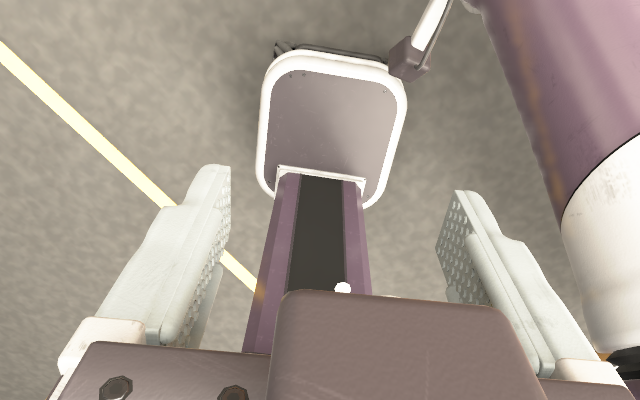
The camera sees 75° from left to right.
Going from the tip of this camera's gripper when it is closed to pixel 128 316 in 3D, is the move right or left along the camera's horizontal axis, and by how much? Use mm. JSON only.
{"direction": "left", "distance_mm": 47}

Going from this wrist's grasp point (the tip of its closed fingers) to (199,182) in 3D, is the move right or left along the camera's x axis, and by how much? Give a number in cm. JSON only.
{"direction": "left", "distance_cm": 4.6}

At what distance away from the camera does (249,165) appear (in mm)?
1512

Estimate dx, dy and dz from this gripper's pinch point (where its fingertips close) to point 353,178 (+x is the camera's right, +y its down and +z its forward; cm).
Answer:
(9.3, -6.7, 108.0)

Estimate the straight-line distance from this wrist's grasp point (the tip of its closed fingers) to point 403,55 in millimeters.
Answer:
188

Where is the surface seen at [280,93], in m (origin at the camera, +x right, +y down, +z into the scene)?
(-0.106, -0.285, 1.113)

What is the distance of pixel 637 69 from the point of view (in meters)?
0.12

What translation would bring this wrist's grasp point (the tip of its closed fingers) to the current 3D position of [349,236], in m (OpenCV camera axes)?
(0.064, 0.084, 0.845)

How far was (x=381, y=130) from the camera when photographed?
116.2cm

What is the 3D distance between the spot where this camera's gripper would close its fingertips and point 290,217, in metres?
0.88

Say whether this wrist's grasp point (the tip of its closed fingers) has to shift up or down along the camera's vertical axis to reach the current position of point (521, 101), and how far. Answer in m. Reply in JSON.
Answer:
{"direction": "up", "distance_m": 0.042}

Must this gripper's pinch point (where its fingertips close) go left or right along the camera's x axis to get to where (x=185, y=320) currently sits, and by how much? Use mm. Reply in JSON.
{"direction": "left", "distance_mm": 41}

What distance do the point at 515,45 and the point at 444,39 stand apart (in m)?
1.22

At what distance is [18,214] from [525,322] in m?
2.00

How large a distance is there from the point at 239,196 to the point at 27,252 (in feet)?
3.21

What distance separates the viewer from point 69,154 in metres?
1.51

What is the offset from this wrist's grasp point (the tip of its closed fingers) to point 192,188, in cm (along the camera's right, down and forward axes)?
(-4.8, -0.7, -2.5)

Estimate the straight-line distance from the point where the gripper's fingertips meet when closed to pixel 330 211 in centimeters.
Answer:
92.2

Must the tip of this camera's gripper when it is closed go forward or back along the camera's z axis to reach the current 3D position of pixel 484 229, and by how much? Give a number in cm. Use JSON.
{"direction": "back", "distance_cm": 2.7}

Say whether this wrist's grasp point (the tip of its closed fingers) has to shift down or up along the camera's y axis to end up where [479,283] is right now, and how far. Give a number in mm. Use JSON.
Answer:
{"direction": "down", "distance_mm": 21}
